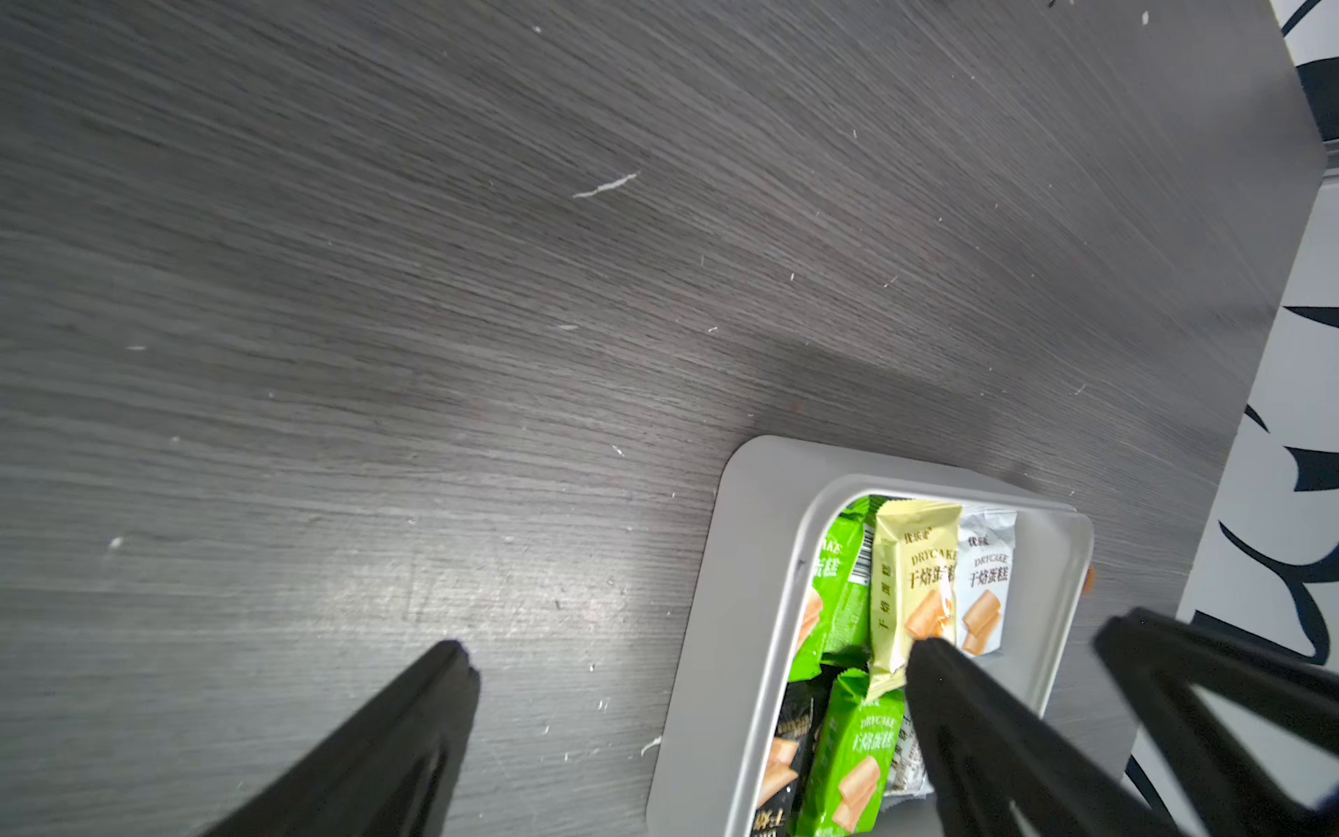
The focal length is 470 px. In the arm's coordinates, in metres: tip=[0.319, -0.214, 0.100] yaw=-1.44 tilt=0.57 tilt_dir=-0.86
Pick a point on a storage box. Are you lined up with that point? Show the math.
Storage box: pixel (788, 483)
Going straight down, the gripper lands at: (564, 521)
Offset right in the picture ≈ 0.070 m
Offset up in the picture ≈ 0.013 m
Picture right, in the arm's axes = (cos(yaw), sin(yaw)) = (cos(-1.44), sin(-1.44)) = (0.130, -0.991)
Picture up, in the arm's axes = (-sin(yaw), cos(yaw)) = (0.991, 0.130)
Move = offset right × picture right + offset up × picture up = 0.070 × (0.130, -0.991) + 0.013 × (0.991, 0.130) = (0.022, -0.068) m
Target = tip + move = (0.319, -0.214) + (0.022, -0.068) = (0.341, -0.282) m
Distance to move = √(0.022² + (-0.068)²) = 0.071 m
Lined up (within 0.02 m)? 0.071 ≥ 0.02, so no
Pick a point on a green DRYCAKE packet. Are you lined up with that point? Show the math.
Green DRYCAKE packet: pixel (858, 739)
Going straight down, the gripper lands at: (564, 521)
Offset right in the picture ≈ 0.121 m
Offset up in the picture ≈ -0.111 m
Picture right, in the arm's axes = (cos(yaw), sin(yaw)) = (cos(-1.44), sin(-1.44)) = (0.130, -0.991)
Picture up, in the arm's axes = (-sin(yaw), cos(yaw)) = (0.991, 0.130)
Move = offset right × picture right + offset up × picture up = 0.121 × (0.130, -0.991) + (-0.111) × (0.991, 0.130) = (-0.094, -0.134) m
Target = tip + move = (0.319, -0.214) + (-0.094, -0.134) = (0.225, -0.348) m
Distance to move = √((-0.094)² + (-0.134)²) = 0.164 m
Lined up (within 0.02 m)? 0.164 ≥ 0.02, so no
